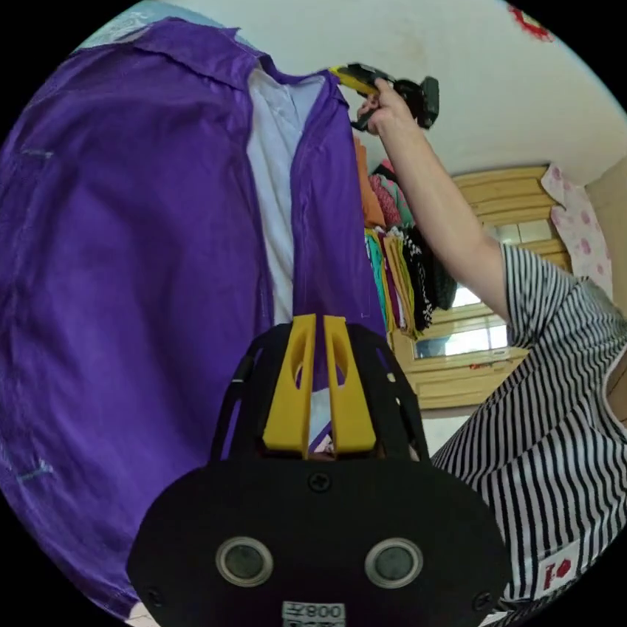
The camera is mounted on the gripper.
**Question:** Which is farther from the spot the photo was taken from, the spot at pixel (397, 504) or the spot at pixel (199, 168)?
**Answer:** The spot at pixel (199, 168)

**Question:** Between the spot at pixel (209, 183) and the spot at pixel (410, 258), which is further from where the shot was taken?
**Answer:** The spot at pixel (410, 258)

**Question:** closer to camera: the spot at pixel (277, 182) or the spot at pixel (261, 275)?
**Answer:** The spot at pixel (261, 275)

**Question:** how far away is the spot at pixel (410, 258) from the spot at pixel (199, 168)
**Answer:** 685 mm

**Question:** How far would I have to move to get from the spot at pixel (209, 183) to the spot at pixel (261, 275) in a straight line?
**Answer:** 116 mm

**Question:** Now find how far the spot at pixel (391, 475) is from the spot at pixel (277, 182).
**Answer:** 372 mm

